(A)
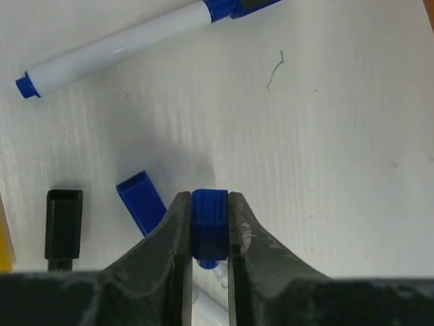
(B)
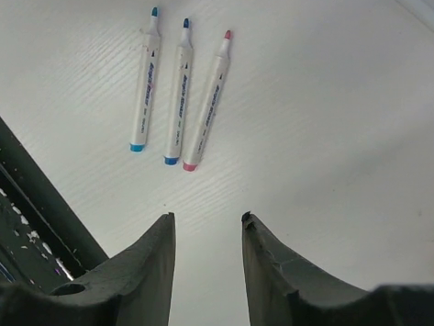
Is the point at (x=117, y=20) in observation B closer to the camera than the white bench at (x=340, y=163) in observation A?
no
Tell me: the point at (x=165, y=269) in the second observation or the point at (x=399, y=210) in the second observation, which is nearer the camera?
the point at (x=165, y=269) in the second observation
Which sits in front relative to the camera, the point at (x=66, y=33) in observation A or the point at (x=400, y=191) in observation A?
the point at (x=66, y=33) in observation A
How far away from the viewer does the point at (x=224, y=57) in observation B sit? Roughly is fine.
271 mm
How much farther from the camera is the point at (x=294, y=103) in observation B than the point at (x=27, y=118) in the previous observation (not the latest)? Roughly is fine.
138 mm
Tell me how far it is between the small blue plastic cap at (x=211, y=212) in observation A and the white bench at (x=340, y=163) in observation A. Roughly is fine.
90 mm
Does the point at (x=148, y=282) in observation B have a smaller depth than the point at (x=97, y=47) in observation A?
yes
